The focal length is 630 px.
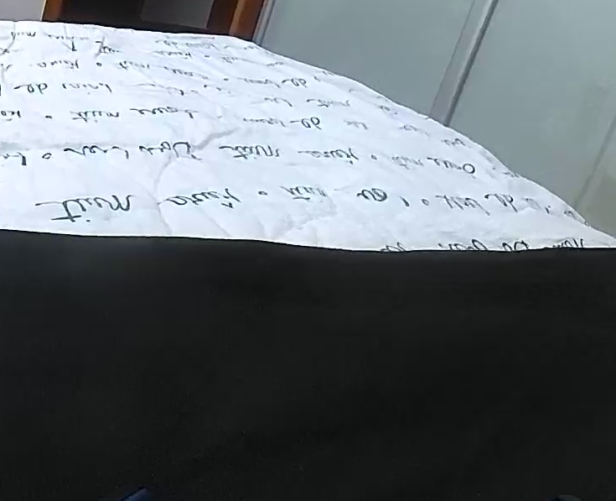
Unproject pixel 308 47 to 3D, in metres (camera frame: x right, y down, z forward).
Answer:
(-0.004, -0.459, 1.362)

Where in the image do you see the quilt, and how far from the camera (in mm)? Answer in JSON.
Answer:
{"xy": [73, 122], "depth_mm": 353}

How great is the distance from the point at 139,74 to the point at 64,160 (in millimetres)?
209

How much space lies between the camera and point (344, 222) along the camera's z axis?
0.321 meters

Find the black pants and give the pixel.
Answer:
(199, 391)

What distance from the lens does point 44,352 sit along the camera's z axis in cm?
16.9

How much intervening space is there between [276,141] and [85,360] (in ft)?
0.895

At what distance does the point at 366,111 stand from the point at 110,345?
1.397 ft

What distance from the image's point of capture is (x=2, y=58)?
0.448 metres

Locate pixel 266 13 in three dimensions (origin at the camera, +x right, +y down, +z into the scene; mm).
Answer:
(-112, -615, 1535)

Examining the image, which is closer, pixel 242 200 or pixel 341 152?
pixel 242 200

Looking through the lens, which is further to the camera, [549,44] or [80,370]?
[549,44]

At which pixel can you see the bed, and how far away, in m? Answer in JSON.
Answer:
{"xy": [30, 122], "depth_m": 0.337}

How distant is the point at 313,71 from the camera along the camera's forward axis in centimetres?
67.3

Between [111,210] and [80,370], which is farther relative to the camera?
[111,210]

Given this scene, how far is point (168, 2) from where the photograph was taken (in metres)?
3.550

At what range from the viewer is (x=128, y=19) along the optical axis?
3420 millimetres

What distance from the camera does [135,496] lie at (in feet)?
0.415

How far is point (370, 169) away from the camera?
415 mm

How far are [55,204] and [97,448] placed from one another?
0.465 ft
